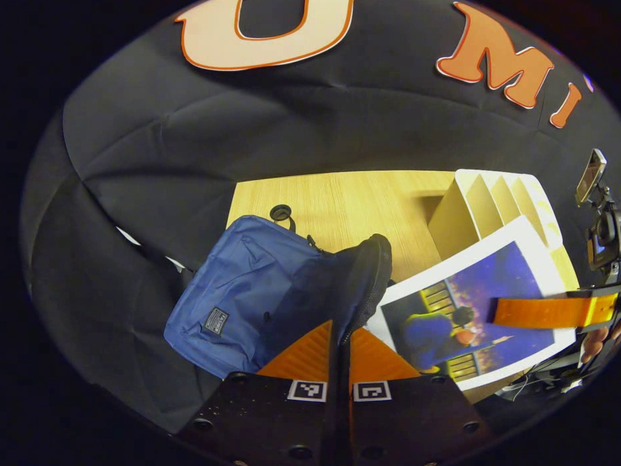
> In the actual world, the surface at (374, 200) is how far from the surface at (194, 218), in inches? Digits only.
21.5
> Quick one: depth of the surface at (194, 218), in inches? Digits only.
23.9
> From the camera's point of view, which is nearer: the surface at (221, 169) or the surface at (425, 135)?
surface at (425, 135)
